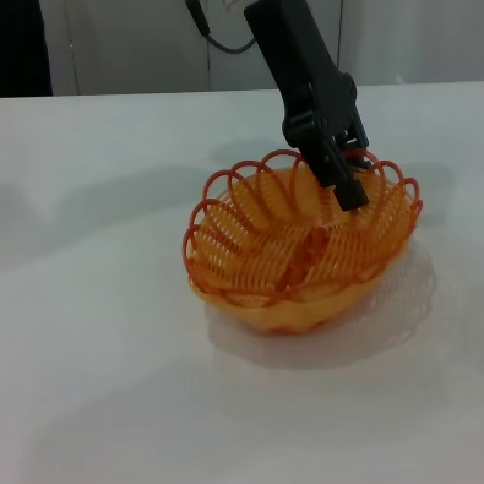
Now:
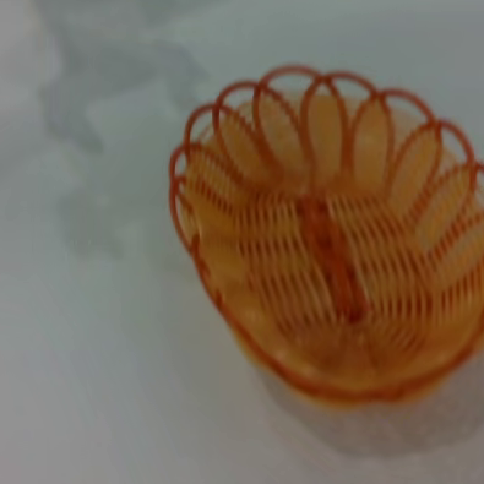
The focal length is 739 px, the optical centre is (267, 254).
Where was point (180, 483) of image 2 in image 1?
out of view
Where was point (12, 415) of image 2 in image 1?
out of view
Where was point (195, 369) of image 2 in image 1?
out of view
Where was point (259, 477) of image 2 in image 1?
out of view
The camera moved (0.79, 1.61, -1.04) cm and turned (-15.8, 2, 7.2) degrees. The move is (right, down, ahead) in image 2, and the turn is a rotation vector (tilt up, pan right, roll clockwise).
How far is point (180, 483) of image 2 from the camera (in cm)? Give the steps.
Match in image 1: out of view, so can't triangulate
Estimated depth ~ 29.7 cm
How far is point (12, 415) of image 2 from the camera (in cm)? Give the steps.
Match in image 1: out of view, so can't triangulate
Estimated depth ~ 31.9 cm
